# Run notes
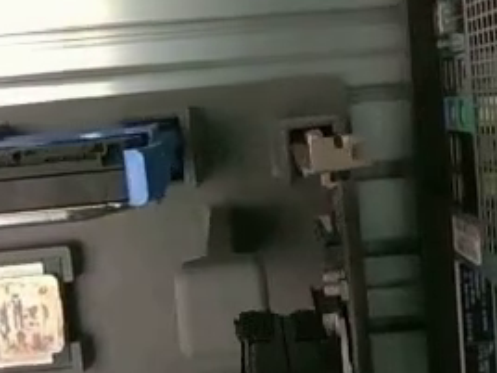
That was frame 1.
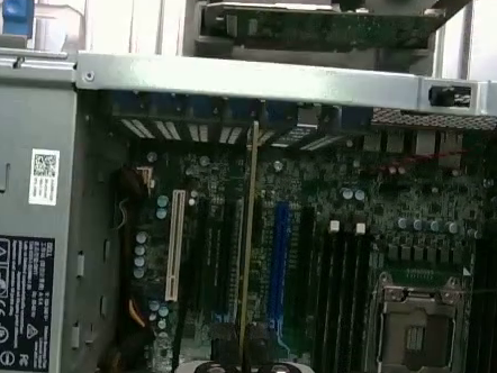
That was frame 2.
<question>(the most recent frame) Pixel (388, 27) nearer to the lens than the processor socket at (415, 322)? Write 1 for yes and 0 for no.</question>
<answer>1</answer>
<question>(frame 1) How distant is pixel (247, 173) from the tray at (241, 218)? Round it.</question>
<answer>~2 centimetres</answer>
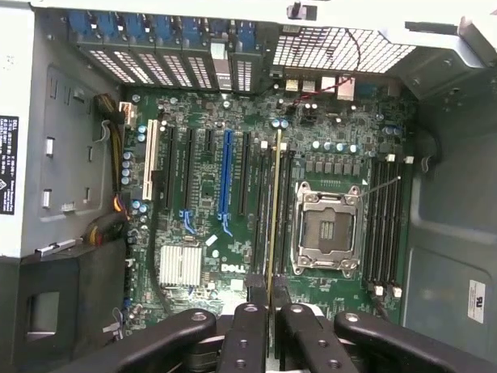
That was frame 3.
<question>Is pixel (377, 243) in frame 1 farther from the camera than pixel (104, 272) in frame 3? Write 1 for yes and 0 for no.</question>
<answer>1</answer>
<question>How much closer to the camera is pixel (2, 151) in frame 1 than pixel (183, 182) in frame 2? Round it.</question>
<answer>14 centimetres</answer>
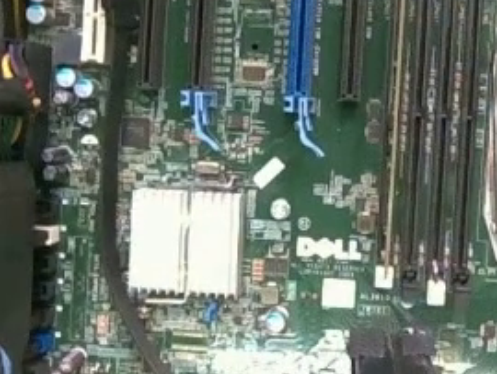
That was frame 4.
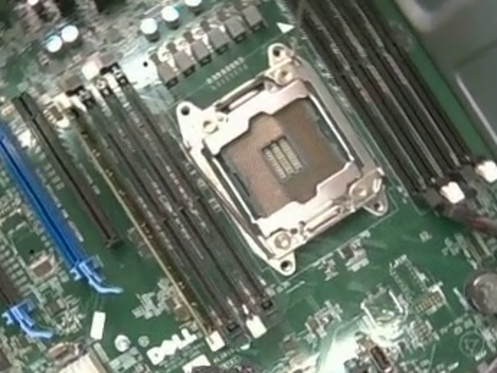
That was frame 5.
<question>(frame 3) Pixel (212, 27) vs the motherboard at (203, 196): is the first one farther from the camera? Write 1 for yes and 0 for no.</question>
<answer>0</answer>
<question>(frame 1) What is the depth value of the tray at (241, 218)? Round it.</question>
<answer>~37 centimetres</answer>
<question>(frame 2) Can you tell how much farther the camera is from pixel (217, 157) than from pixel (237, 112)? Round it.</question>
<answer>~11 centimetres</answer>
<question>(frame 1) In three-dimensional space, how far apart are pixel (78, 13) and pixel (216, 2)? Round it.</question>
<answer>~7 centimetres</answer>
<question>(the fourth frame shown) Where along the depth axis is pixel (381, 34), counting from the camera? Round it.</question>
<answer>~29 centimetres</answer>
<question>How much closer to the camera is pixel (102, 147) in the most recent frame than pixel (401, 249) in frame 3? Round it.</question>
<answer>7 centimetres</answer>
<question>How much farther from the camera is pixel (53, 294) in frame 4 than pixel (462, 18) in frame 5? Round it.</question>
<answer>5 centimetres</answer>
